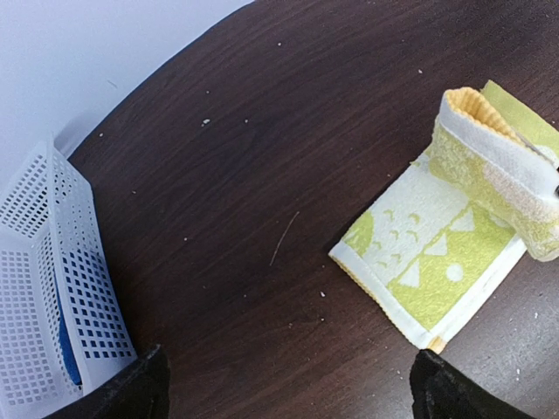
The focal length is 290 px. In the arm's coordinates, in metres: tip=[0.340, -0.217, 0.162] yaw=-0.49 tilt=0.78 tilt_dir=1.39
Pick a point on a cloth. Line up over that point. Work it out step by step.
Cloth: pixel (428, 252)
Where the gripper would land: (340, 335)
Gap right in the picture ≈ 0.076 m
Gap up in the picture ≈ 0.064 m
Picture right, in the arm's axes = (cos(yaw), sin(yaw)) = (cos(-0.49), sin(-0.49)) = (0.882, -0.471)
Picture up, in the arm's axes = (-sin(yaw), cos(yaw)) = (0.471, 0.882)
Move = gap right * picture right + gap up * picture up = 0.076 * (0.882, -0.471) + 0.064 * (0.471, 0.882) = (0.097, 0.021) m
Target = tip + move = (0.340, -0.217) + (0.097, 0.021) = (0.437, -0.196) m
Length of the move = sqrt(0.097^2 + 0.021^2) = 0.099 m
Lined up before the move (within 0.02 m)? 0.099 >= 0.02, so no
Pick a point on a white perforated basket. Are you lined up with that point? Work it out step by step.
White perforated basket: pixel (61, 198)
Where the gripper would land: (340, 335)
Gap right in the picture ≈ -0.285 m
Gap up in the picture ≈ 0.122 m
Picture right, in the arm's axes = (cos(yaw), sin(yaw)) = (cos(-0.49), sin(-0.49)) = (0.882, -0.471)
Picture up, in the arm's axes = (-sin(yaw), cos(yaw)) = (0.471, 0.882)
Move = gap right * picture right + gap up * picture up = -0.285 * (0.882, -0.471) + 0.122 * (0.471, 0.882) = (-0.194, 0.242) m
Target = tip + move = (0.340, -0.217) + (-0.194, 0.242) = (0.146, 0.025) m
Length of the move = sqrt((-0.194)^2 + 0.242^2) = 0.310 m
Lined up (within 0.02 m)? 0.310 >= 0.02, so no
